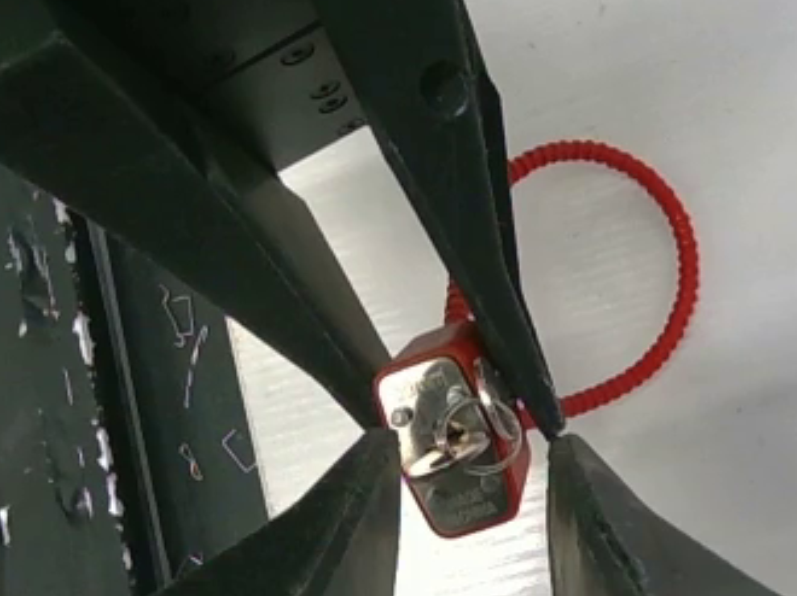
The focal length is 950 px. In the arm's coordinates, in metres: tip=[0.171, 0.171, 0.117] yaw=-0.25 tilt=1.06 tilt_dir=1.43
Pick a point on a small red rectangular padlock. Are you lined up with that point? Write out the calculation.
Small red rectangular padlock: at (445, 399)
Where the gripper would land if lowered straight down: (551, 479)
Gap right in the picture ≈ -0.007 m
Gap up in the picture ≈ 0.010 m
Picture right, in the arm's axes = (cos(yaw), sin(yaw)) = (cos(-0.25), sin(-0.25)) = (0.969, -0.247)
Picture up, in the arm's axes = (-sin(yaw), cos(yaw)) = (0.247, 0.969)
Move = gap right × picture right + gap up × picture up = -0.007 × (0.969, -0.247) + 0.010 × (0.247, 0.969) = (-0.004, 0.011) m
Target = tip + move = (0.171, 0.171) + (-0.004, 0.011) = (0.167, 0.182) m
Length of the move = √((-0.004)² + 0.011²) = 0.012 m
Lined up (within 0.02 m)? 0.012 < 0.02, so yes
